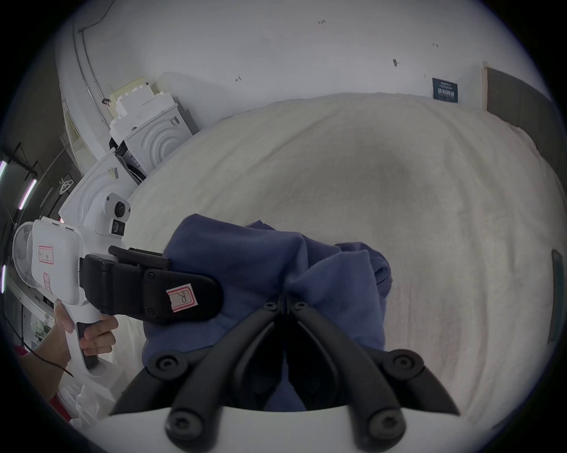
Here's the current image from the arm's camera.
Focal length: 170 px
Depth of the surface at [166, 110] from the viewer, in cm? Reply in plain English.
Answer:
The surface at [166, 110] appears at a camera distance of 91.3cm.
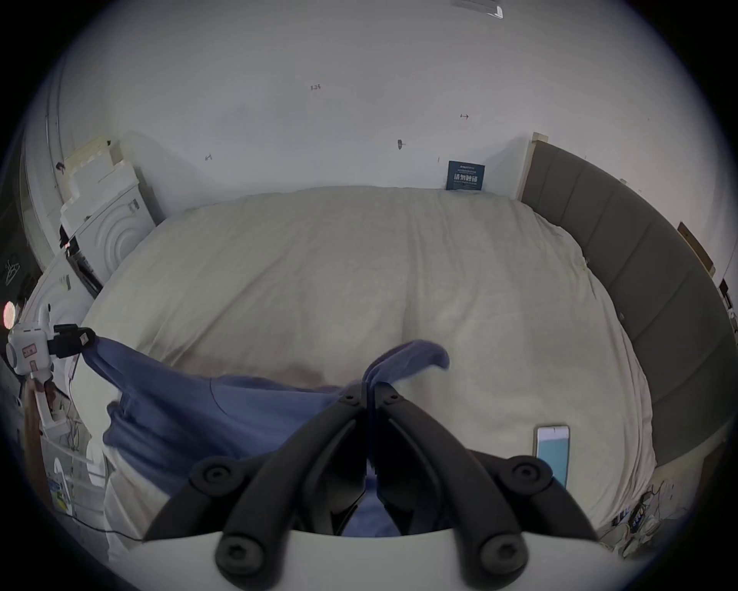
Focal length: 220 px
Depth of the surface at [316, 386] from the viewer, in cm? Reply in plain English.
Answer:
The surface at [316, 386] appears at a camera distance of 30.6cm.
